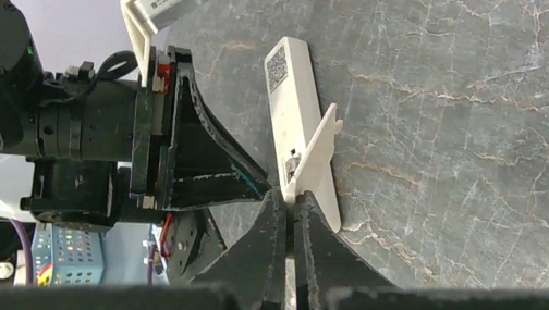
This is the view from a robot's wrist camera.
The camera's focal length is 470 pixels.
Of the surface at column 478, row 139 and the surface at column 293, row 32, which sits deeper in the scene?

The surface at column 293, row 32.

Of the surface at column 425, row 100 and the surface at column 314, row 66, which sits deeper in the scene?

The surface at column 314, row 66.

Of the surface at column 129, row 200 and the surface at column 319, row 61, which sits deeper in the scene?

The surface at column 129, row 200.

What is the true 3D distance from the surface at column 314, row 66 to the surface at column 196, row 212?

21.8 centimeters.

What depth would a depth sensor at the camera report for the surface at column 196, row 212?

48.7 centimeters.

